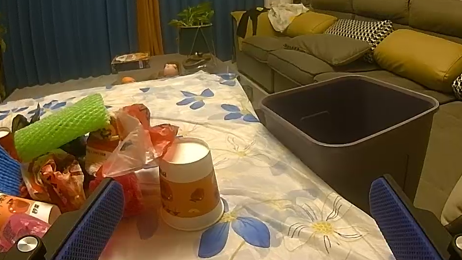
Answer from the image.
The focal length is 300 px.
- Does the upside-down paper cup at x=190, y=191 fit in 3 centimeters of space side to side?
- nope
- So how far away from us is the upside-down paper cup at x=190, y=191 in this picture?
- Around 27.9 centimeters.
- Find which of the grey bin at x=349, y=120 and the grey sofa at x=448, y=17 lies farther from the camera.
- The grey sofa is the more distant one.
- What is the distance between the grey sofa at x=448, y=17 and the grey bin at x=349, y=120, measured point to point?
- Around 152.5 centimeters, point to point.
